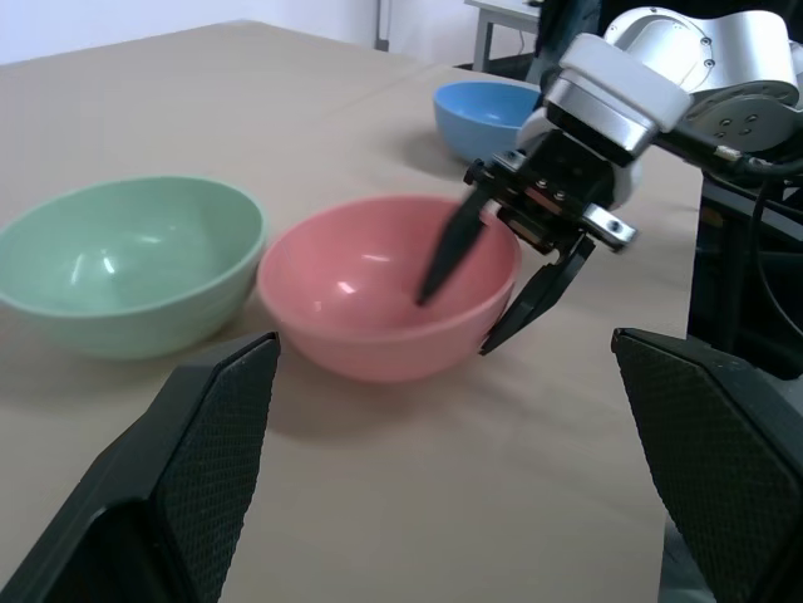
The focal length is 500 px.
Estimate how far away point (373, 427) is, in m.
0.231
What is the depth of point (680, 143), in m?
0.226
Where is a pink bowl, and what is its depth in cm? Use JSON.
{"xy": [339, 282], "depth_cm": 29.7}
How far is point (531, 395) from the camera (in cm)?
25.0
